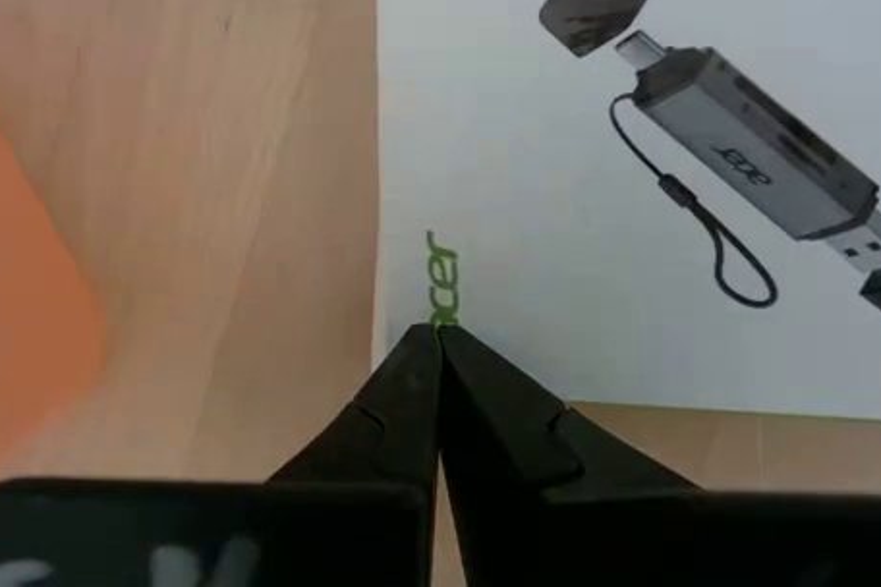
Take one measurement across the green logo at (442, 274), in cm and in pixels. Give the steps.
Actual span ≈ 1.3 cm
Opposite edges: (441, 245), (445, 324)
Span in pixels = √((445 - 441)² + (324 - 245)²) = 79 px
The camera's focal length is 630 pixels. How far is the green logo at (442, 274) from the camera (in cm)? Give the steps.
Depth = focal length · actual span / span in pixels = 630 · 1.3 / 79 = 10.4 cm
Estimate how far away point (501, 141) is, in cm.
9.8
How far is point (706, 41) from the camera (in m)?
0.091
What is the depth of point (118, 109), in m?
0.121
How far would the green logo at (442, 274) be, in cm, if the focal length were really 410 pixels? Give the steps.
Depth = focal length · actual span / span in pixels = 410 · 1.3 / 79 = 6.7 cm
